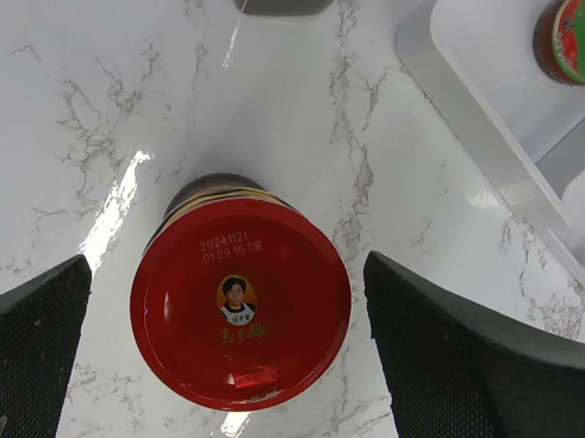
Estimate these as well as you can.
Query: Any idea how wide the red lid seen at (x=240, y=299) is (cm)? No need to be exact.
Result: Approximately 6 centimetres
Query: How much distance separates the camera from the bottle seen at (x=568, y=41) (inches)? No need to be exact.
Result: Approximately 9 inches
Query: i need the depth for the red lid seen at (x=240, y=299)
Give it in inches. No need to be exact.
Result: Approximately 5 inches
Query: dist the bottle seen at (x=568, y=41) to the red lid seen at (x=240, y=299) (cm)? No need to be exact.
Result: Approximately 23 centimetres
